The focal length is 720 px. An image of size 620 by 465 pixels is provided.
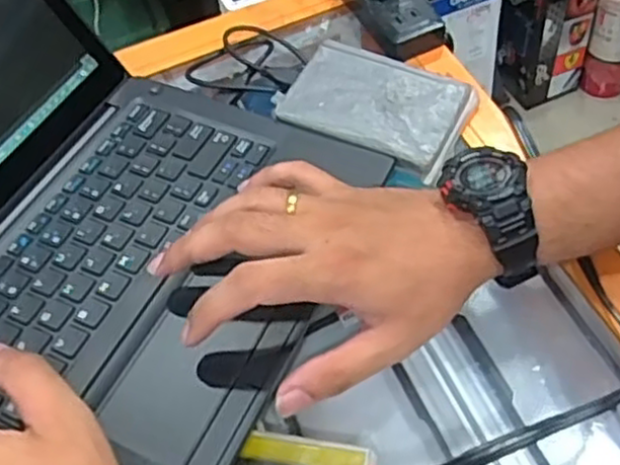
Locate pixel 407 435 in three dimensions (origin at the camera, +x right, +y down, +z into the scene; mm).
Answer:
(58, 113, 431)

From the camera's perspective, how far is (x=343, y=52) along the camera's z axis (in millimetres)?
501

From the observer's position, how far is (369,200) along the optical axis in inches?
15.69

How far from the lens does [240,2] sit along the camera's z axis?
57.6 cm

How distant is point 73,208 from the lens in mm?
463

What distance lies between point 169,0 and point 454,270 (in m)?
1.325

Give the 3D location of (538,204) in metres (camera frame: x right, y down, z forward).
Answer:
(0.122, -0.016, 0.373)

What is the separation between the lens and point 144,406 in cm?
38.8

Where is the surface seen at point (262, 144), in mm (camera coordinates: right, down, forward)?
(-30, -60, 472)

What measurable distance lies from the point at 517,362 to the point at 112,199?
0.269 m

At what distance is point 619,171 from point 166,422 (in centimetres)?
26.6

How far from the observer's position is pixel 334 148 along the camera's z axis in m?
0.468

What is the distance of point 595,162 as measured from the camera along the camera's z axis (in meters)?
0.377

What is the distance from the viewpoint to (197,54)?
546 mm

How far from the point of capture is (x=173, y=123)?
1.613 feet

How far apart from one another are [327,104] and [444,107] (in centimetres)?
7.8
